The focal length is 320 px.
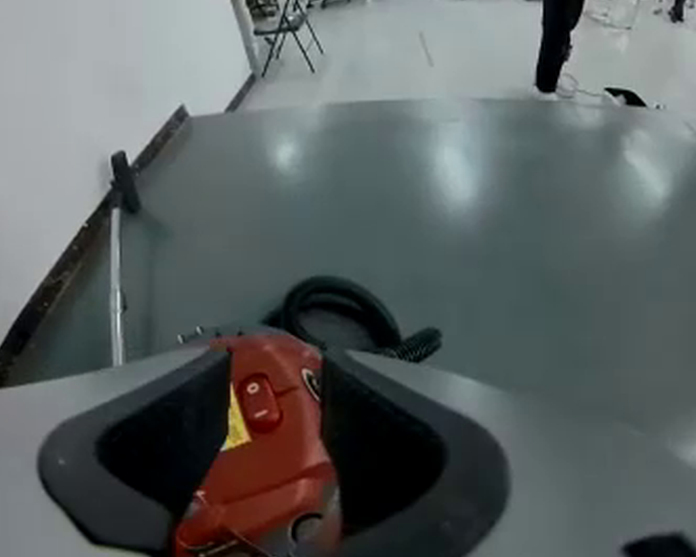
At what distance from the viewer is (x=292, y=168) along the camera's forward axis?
1103 mm

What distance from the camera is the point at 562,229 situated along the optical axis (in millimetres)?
880

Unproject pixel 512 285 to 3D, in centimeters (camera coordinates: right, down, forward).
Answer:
(41.7, 3.1, 80.7)

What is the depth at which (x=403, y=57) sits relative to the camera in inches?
87.59

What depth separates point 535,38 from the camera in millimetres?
2316

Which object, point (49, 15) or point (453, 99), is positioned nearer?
point (49, 15)

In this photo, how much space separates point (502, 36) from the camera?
2362 mm

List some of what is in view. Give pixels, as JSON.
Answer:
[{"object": "small red button", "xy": [261, 400]}]

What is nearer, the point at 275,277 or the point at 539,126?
the point at 275,277

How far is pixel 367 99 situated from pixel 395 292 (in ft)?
5.36

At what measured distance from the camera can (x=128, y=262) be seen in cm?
91.9

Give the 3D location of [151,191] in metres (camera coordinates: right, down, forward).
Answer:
(-0.798, -0.331, 1.102)

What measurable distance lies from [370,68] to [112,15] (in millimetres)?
1918

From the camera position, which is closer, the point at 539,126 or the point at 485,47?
the point at 539,126

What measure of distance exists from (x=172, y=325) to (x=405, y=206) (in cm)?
76.2

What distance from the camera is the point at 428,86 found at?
6.371 feet

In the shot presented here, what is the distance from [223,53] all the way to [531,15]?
11.286ft

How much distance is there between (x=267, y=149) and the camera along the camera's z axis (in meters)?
1.18
